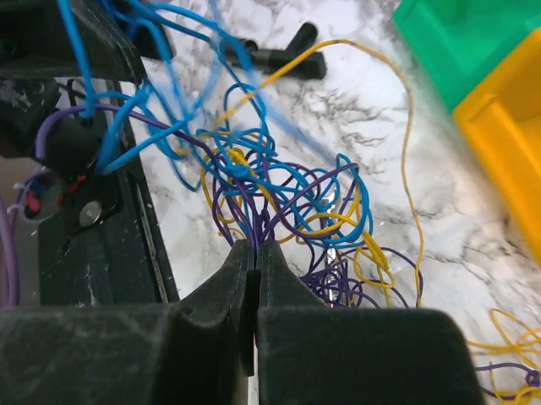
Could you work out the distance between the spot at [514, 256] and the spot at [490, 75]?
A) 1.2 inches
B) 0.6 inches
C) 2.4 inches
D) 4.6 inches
D) 4.6 inches
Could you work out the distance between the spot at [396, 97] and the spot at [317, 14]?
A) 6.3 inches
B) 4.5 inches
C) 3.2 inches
A) 6.3 inches
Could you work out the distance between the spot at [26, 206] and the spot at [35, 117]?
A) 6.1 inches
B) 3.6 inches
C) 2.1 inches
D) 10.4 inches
A) 6.1 inches
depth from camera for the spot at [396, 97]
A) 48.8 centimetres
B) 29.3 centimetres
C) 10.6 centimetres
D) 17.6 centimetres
B) 29.3 centimetres
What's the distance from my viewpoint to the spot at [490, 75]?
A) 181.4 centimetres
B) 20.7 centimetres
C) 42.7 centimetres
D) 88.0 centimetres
B) 20.7 centimetres
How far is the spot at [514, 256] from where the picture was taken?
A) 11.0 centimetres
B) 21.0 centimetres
B) 21.0 centimetres
